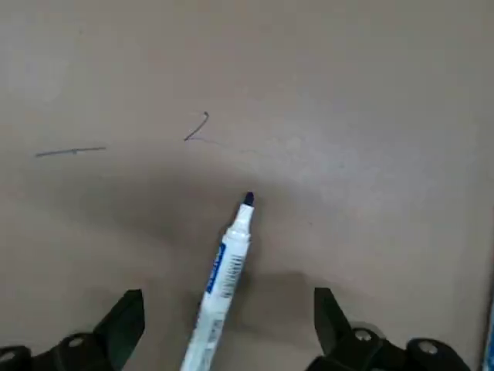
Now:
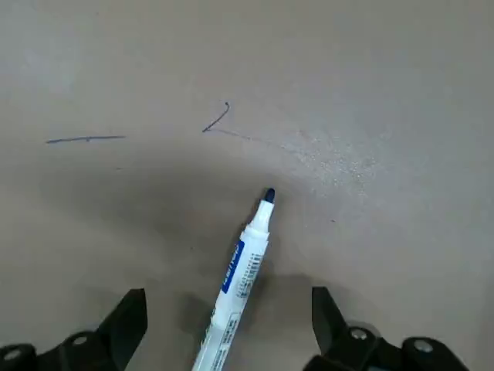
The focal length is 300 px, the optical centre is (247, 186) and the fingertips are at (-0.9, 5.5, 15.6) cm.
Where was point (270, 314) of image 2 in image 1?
[254, 312]
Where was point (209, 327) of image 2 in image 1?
[196, 326]
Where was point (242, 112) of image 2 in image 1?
[221, 121]
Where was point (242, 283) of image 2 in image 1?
[226, 283]
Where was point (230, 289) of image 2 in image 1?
[214, 290]
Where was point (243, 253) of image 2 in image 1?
[225, 255]
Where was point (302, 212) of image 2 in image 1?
[281, 214]
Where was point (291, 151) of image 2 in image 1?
[269, 157]
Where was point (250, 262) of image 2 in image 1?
[232, 263]
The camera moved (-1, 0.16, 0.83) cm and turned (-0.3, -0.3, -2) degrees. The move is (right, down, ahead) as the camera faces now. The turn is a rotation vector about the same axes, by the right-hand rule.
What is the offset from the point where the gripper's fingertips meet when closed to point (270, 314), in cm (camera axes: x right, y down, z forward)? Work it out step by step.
In image 1: (254, 312)
Lens distortion: small
Without the rotation = (254, 312) rotated by (0.3, 0.3, 2) degrees = (251, 310)
Shift in x = 251 − 270 = -19 px
Pixels from centre = 251 − 247 = 4 px
Depth = (focal length × move right − pixels from centre × move ahead) / shift = (300 × (-1) − 4 × 0.83) / (-19) = (-300 − 3.32) / (-19) = -303.32 / (-19) = 16.0 cm
Right of the camera = (x − centre x) × depth / focal length = (270 − 247) × 16.0 / 300 = 1.2 cm
Down from the camera = (y − centre y) × depth / focal length = (314 − 186) × 16.0 / 300 = 6.8 cm
From the fingertips = (right, down, depth) − fingertips = (1.2, 6.8, 16.0) − (-0.9, 5.5, 15.6) = (2.1, 1.3, 0.4) cm
Would the fingertips close on that exact spot? maybe
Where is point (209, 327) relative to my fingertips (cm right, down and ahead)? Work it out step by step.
In image 1: (196, 326)
Lens distortion: small
Without the rotation = (196, 326) rotated by (0.3, 0.3, 2) degrees = (193, 322)
Shift in x = 193 − 209 = -16 px
Pixels from centre = 193 − 247 = -54 px
Depth = (focal length × move right − pixels from centre × move ahead) / shift = (300 × (-1) − (-54) × 0.83) / (-16) = (-300 − (-44.82)) / (-16) = -255.18 / (-16) = 15.9 cm
Right of the camera = (x − centre x) × depth / focal length = (209 − 247) × 15.9 / 300 = -2.0 cm
Down from the camera = (y − centre y) × depth / focal length = (327 − 186) × 15.9 / 300 = 7.5 cm
From the fingertips = (right, down, depth) − fingertips = (-2.0, 7.5, 15.9) − (-0.9, 5.5, 15.6) = (-1.1, 2.0, 0.3) cm
Would the fingertips close on that exact spot? no
